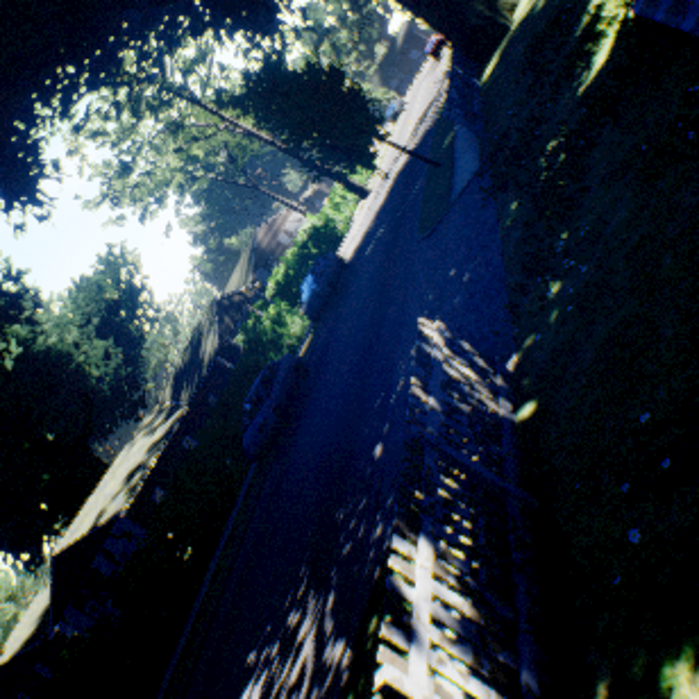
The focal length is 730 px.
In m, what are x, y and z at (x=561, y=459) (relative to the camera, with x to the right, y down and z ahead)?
(1.82, 0.90, 7.42)

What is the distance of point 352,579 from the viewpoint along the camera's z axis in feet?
36.2

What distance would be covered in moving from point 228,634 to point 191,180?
2134 inches

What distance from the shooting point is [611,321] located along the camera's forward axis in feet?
25.9

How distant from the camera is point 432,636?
554cm

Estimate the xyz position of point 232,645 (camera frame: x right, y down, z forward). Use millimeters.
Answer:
(-2508, 5834, 15996)

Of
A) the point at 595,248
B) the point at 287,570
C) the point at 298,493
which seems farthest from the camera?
the point at 298,493

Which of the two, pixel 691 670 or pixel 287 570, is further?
pixel 287 570

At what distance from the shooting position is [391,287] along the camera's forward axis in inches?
841

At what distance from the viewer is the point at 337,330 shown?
91.5ft

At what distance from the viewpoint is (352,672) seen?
9074 millimetres

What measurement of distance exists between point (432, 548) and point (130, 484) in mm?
38754

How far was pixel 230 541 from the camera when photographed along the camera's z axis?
2349 cm

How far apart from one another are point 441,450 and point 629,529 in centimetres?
163

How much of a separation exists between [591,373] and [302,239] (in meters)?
46.9

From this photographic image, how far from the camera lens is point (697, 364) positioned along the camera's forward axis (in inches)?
245

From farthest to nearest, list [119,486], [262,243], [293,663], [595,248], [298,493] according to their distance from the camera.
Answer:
[262,243], [119,486], [298,493], [293,663], [595,248]

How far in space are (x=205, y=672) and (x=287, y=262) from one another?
41106mm

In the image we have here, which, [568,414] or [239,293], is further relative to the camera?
[239,293]

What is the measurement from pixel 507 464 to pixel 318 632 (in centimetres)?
497

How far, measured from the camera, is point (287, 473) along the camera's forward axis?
21117 millimetres

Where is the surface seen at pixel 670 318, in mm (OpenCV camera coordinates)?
(2641, -339, 6900)

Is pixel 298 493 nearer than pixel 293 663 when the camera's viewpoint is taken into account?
No
